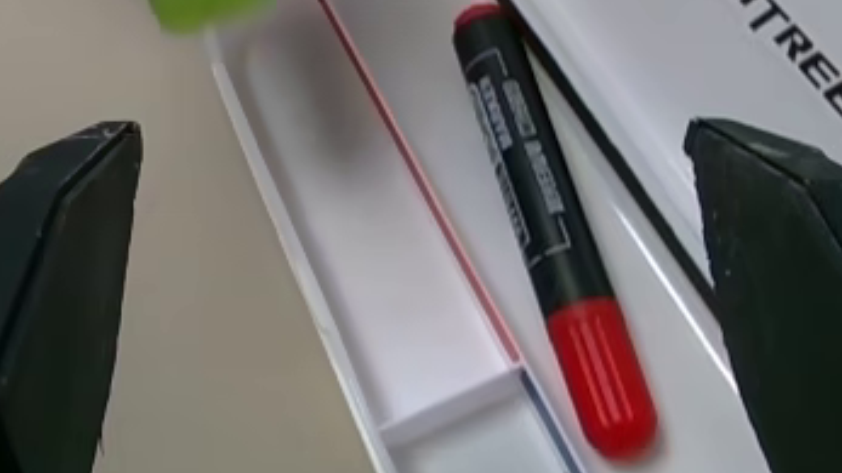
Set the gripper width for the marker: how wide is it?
0.7 inches
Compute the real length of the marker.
4.9 inches
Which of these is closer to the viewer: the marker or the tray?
the marker
